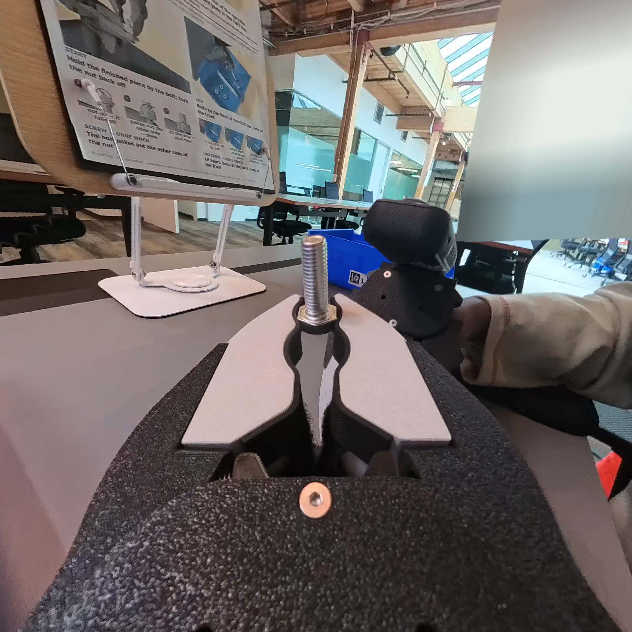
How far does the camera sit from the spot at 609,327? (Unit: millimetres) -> 243
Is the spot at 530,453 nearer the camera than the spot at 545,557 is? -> no
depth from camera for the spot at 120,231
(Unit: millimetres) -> 3426
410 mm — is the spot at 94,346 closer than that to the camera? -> yes
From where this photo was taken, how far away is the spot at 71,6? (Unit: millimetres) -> 254
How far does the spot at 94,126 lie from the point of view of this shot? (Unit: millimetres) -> 279
